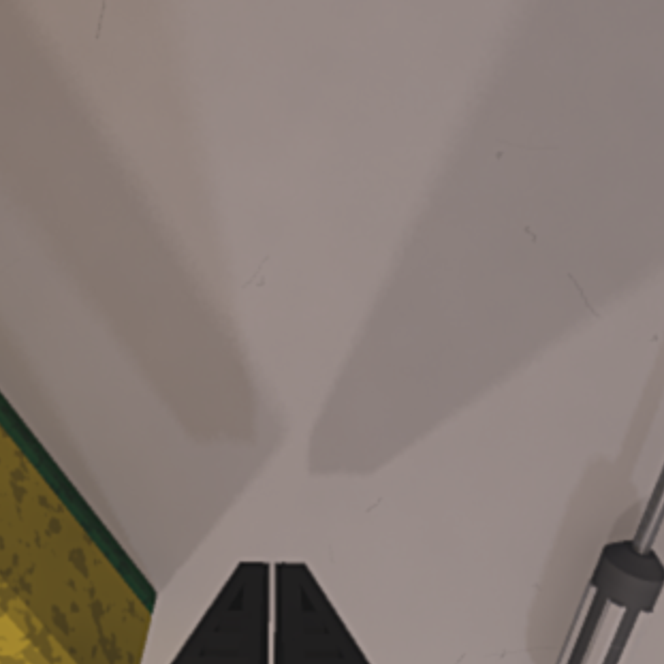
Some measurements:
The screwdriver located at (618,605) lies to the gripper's right.
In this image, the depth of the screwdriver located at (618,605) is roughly 0.131 m.
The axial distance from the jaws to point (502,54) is 0.016 m.
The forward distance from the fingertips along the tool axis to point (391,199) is 0.016 m.
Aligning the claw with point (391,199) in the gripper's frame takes 0.021 m to the right and 0.068 m up.
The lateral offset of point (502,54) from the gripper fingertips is 0.037 m to the right.
